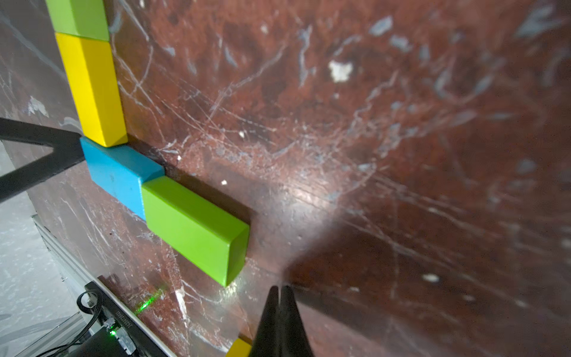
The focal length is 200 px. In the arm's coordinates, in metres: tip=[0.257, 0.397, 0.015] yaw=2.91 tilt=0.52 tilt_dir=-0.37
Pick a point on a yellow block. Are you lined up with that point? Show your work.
Yellow block: at (86, 53)
Where the gripper would land: (284, 286)
Offset right in the picture ≈ -0.099 m
Offset up in the picture ≈ 0.098 m
Picture right, in the arm's axes = (cos(yaw), sin(yaw)) = (cos(2.91), sin(2.91)) = (-0.973, 0.230)
Picture up, in the arm's axes = (-sin(yaw), cos(yaw)) = (-0.230, -0.973)
Move = offset right · picture right + offset up · picture up = -0.099 · (-0.973, 0.230) + 0.098 · (-0.230, -0.973) = (0.074, -0.118) m
New position = tip + move = (0.257, 0.397) + (0.074, -0.118) = (0.331, 0.279) m
Length of the move = √(0.074² + (-0.118)²) = 0.139 m
Lined up (within 0.02 m)? 0.139 ≥ 0.02, so no
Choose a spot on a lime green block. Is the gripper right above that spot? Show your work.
Lime green block: at (207, 234)
Where the gripper would land: (284, 286)
Offset right in the picture ≈ -0.031 m
Offset up in the picture ≈ 0.028 m
Picture right, in the arm's axes = (cos(yaw), sin(yaw)) = (cos(2.91), sin(2.91)) = (-0.973, 0.230)
Picture up, in the arm's axes = (-sin(yaw), cos(yaw)) = (-0.230, -0.973)
Move = offset right · picture right + offset up · picture up = -0.031 · (-0.973, 0.230) + 0.028 · (-0.230, -0.973) = (0.024, -0.034) m
New position = tip + move = (0.257, 0.397) + (0.024, -0.034) = (0.281, 0.363) m
Length of the move = √(0.024² + (-0.034)²) = 0.042 m
Lined up (within 0.02 m)? 0.042 ≥ 0.02, so no
